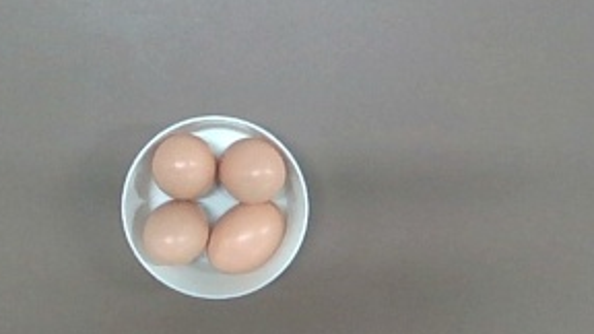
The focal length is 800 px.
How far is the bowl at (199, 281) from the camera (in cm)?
51.6
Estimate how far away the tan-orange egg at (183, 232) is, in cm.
51.2
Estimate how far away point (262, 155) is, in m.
0.502
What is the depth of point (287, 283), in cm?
56.3
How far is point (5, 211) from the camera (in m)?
0.552
